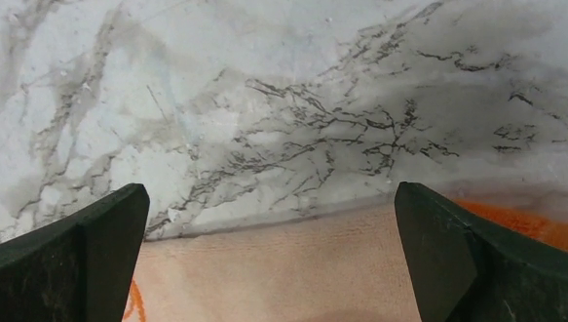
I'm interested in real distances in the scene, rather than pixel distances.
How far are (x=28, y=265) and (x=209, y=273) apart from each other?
15.1cm

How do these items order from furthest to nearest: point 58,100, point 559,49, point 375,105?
1. point 58,100
2. point 375,105
3. point 559,49

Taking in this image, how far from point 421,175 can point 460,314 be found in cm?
8.4

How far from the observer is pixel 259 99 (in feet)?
0.656

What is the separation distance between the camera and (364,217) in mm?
189

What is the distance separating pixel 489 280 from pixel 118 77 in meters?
0.213

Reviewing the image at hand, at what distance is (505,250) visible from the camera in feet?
0.275

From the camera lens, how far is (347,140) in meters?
0.186

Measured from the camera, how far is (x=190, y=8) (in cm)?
20.3

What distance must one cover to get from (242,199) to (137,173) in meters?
0.071

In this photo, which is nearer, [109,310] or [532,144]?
[109,310]

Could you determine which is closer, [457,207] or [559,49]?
[457,207]

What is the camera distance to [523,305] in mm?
72

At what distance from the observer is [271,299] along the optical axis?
21.6cm

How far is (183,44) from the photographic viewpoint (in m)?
0.210

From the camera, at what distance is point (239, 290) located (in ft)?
0.732

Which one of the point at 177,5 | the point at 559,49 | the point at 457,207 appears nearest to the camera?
the point at 457,207

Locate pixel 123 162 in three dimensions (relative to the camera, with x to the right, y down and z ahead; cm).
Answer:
(-9.5, 0.1, 25.1)

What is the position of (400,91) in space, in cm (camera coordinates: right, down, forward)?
(4.8, -2.9, 17.0)

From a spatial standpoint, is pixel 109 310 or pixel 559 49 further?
pixel 559 49

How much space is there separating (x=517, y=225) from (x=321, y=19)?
112 millimetres

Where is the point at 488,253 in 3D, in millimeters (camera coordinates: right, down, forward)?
(42, 19, 87)
